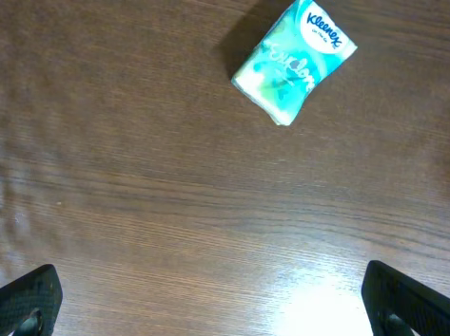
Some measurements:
What is the depth gap between the gripper fingertips and the green packet at (x=304, y=47), along the approach direction only?
~154 millimeters.

Left of the end effector or right of it, where's the green packet at (x=304, y=47)?
Right.

Up-down offset from the TCP line to the green packet at (x=304, y=47), per the wrist camera?
Up 56 millimeters.

